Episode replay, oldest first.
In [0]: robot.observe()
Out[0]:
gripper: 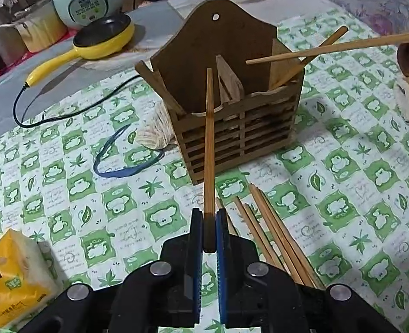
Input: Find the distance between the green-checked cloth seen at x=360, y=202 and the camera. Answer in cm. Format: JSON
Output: {"estimate_cm": 29.3}
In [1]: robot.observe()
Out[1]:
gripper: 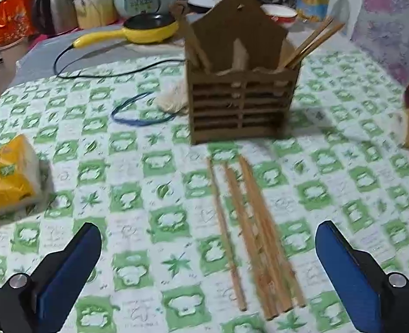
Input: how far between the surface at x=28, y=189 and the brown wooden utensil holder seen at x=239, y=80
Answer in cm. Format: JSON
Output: {"estimate_cm": 29.5}
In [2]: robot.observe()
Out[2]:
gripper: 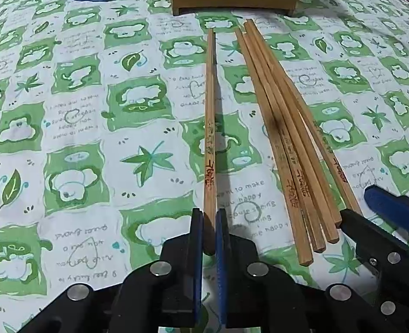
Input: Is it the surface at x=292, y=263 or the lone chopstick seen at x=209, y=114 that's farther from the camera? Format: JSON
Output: {"estimate": "lone chopstick seen at x=209, y=114"}
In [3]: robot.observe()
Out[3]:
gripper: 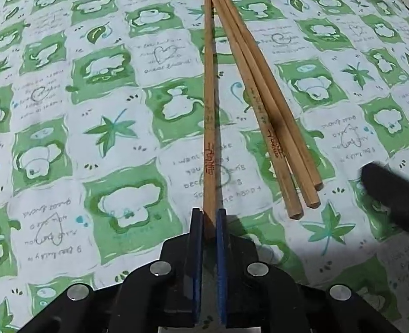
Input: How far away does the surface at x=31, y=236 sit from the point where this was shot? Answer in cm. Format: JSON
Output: {"estimate_cm": 11.7}
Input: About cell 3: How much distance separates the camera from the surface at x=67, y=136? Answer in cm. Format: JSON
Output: {"estimate_cm": 14.3}
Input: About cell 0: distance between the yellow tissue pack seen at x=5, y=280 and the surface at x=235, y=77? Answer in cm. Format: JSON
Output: {"estimate_cm": 33.1}
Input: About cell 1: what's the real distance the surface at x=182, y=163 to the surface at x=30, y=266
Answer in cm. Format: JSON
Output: {"estimate_cm": 24.1}
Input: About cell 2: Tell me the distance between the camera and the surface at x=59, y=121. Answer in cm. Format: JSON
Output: {"estimate_cm": 16.6}
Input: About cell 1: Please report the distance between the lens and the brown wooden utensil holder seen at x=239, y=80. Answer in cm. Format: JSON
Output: {"estimate_cm": 30.7}
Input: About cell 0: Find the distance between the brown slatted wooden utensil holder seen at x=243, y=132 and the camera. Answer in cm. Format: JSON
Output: {"estimate_cm": 28.8}
